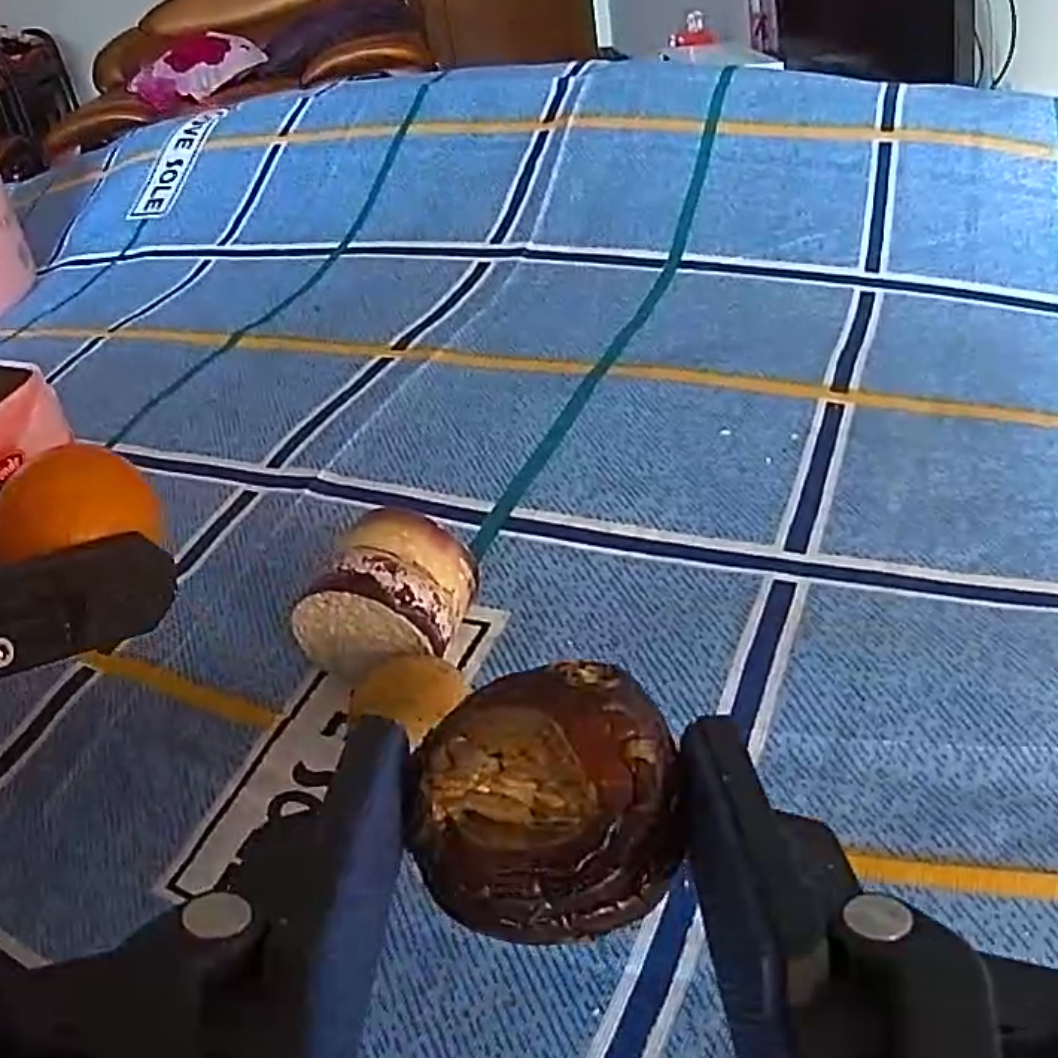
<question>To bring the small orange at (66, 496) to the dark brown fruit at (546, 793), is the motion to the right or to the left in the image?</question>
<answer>right</answer>
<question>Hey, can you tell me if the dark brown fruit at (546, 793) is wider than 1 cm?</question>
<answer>yep</answer>
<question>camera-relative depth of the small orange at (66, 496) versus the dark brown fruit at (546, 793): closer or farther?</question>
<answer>farther</answer>
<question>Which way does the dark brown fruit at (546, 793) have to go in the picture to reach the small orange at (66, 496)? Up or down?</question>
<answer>up</answer>
